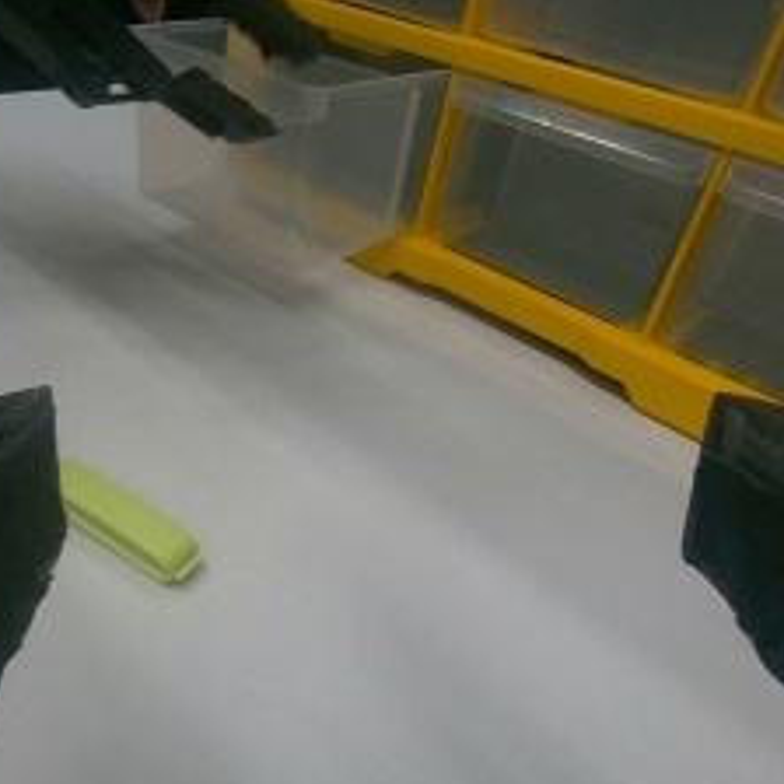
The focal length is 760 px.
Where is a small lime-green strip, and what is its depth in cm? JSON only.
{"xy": [110, 512], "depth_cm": 21.7}
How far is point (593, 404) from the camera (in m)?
0.32
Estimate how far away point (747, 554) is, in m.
0.08
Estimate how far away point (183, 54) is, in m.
0.32
